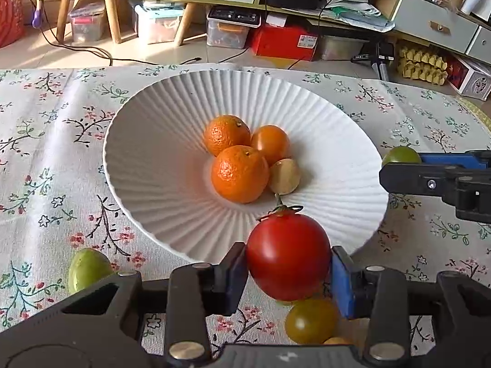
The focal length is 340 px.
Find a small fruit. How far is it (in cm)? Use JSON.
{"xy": [285, 176], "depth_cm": 24.8}
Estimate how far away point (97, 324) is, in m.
0.06
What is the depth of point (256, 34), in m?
1.14
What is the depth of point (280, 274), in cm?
13.0
